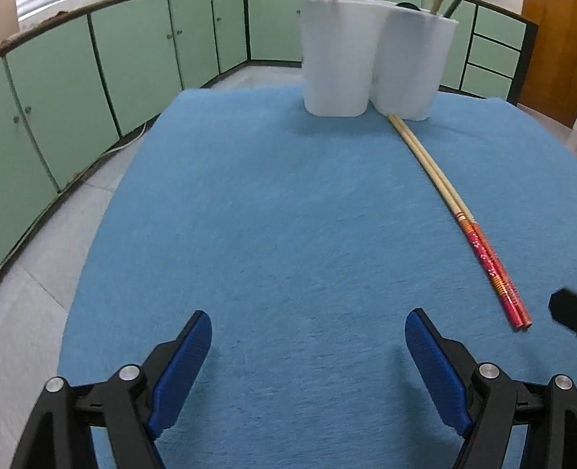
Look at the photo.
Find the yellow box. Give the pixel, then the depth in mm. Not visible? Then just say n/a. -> n/a
What's the range from the camera to the blue cloth seen at (285,243) (mm)? Leave out the unit. Not visible? Then just say n/a. -> 166
Where in the image can you see a white double-cup holder? Not visible? Then just say n/a. -> (374,58)
Next, the distance between pixel (495,288) and pixel (219,222). (in mm) Leave out the unit. -> 174
